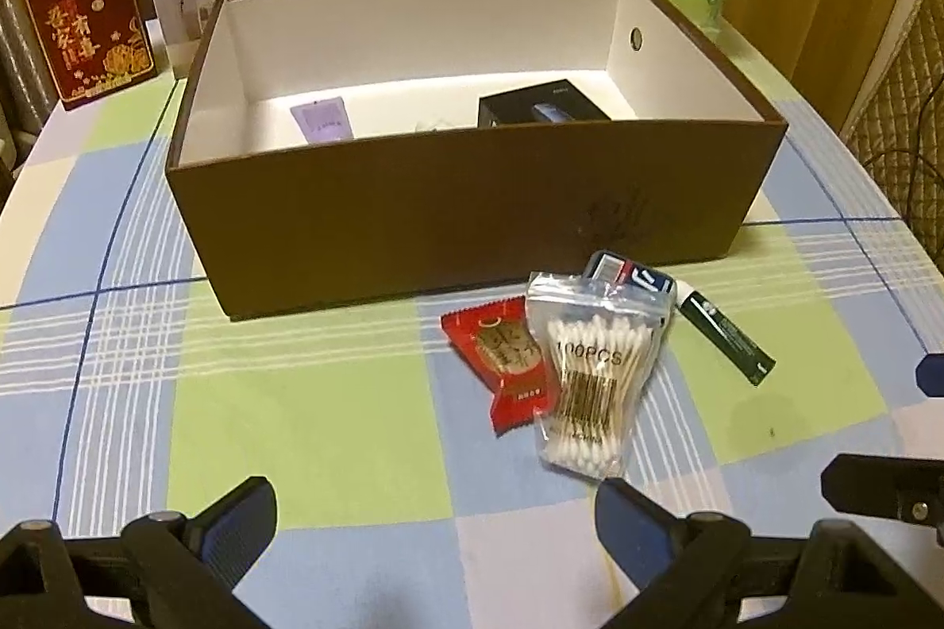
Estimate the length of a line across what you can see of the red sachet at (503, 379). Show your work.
Real span ~ 6.9 cm
Opposite edges: (481, 306), (518, 425)
Span in the image = sqrt((518 - 481)**2 + (425 - 306)**2) = 125 px
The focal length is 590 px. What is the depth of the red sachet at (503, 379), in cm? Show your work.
Distance from the camera = focal length * real span / span in the image = 590 * 6.9 / 125 = 32.6 cm
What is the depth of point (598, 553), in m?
0.27
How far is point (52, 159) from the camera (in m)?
0.44
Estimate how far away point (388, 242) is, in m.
0.31
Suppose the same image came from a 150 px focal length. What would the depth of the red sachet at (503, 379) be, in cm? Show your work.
Distance from the camera = focal length * real span / span in the image = 150 * 6.9 / 125 = 8.3 cm
